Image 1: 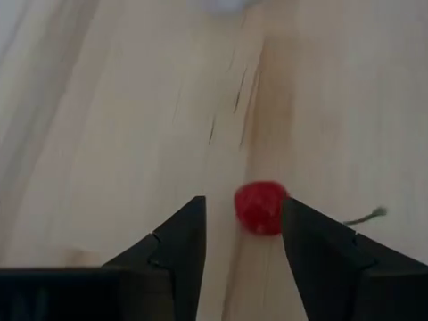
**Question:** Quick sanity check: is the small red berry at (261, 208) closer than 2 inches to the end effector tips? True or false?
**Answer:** True.

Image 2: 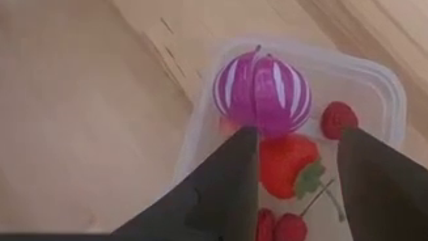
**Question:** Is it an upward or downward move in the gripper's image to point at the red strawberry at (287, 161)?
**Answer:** down

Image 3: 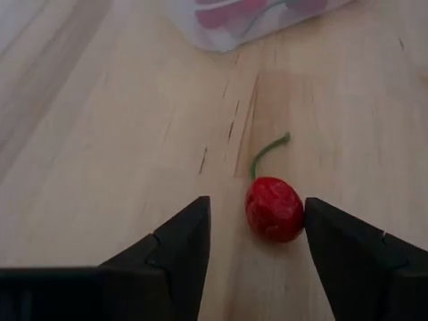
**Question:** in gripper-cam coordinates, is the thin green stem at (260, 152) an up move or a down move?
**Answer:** up

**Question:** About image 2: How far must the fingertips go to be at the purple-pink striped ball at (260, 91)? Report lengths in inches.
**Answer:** 5

